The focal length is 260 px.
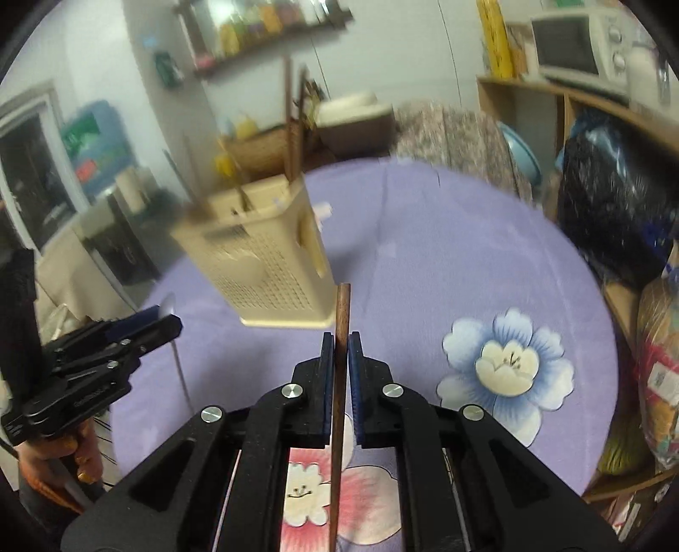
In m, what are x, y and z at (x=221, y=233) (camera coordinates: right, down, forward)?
(-0.106, -0.036, 0.214)

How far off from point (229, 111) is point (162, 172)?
46.3cm

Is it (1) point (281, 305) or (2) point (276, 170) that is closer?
(1) point (281, 305)

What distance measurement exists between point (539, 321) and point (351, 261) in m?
0.254

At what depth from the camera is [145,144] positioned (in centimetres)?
75.0

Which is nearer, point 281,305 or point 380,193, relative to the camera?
point 281,305

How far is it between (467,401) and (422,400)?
0.517 ft

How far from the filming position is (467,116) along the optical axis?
60.0 centimetres

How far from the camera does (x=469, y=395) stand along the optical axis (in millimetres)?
189

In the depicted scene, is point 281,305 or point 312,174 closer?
point 281,305

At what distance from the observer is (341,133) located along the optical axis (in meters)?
0.667

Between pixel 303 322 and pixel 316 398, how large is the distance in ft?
0.730

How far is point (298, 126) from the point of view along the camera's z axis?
198 millimetres

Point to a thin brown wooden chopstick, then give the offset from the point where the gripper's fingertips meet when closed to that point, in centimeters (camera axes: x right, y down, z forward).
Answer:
[340, 382], offset (-0.1, 1.5, -1.4)

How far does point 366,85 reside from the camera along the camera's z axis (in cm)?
92.6

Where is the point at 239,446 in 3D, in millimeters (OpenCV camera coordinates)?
(-31, 53, 63)

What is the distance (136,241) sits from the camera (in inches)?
30.82

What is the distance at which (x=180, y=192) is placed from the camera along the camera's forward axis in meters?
0.909
